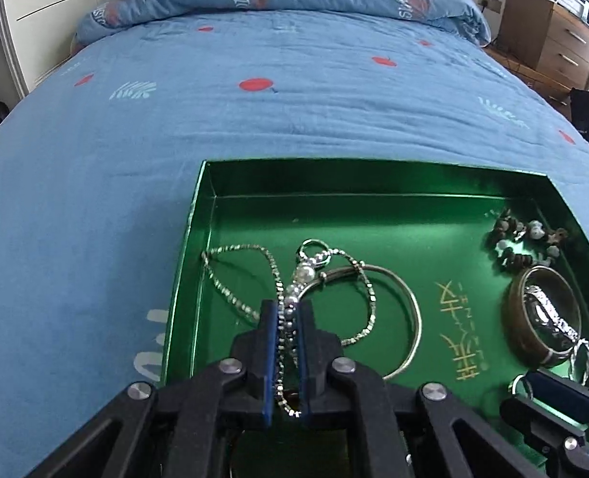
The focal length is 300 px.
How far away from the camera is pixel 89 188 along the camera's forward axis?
0.212 m

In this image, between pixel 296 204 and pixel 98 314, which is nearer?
pixel 98 314

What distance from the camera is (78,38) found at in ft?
2.186

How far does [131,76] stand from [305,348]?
49.5cm

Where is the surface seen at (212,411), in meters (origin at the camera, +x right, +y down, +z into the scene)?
(-0.019, 0.042, 0.060)

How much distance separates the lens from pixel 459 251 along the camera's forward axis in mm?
181

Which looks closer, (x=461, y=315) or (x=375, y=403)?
(x=375, y=403)

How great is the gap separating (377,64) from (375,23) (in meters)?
0.418

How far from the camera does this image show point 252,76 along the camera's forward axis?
0.348 metres

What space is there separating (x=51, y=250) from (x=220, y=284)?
147 mm

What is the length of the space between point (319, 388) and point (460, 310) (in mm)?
124

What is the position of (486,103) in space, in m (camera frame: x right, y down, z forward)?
(0.311, -0.214, 0.366)

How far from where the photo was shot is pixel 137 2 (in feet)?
2.120

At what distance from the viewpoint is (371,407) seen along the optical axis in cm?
6.2

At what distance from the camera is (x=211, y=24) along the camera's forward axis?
0.601 meters

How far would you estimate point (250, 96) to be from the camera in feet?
1.012

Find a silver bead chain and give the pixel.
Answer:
(242,249)

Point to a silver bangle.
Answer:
(415, 315)

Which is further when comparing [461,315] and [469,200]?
[469,200]
